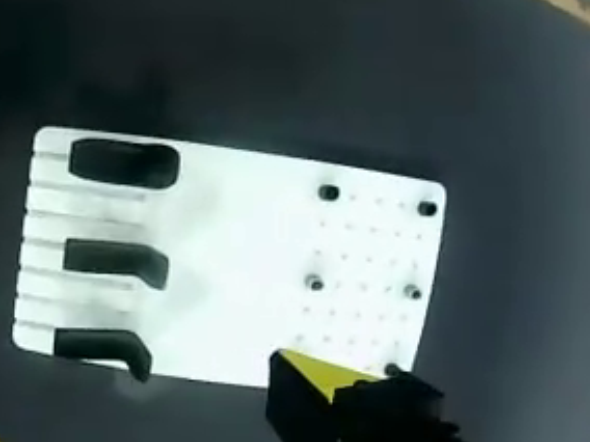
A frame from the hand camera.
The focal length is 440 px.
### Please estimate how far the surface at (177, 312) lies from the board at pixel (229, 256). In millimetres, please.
50 millimetres

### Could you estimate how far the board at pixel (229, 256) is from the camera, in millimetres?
283 millimetres

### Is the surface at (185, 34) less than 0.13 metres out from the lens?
no

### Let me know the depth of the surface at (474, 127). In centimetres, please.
33.1 centimetres

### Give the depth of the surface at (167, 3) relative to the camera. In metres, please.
0.268 metres

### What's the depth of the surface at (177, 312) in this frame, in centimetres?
27.7 centimetres

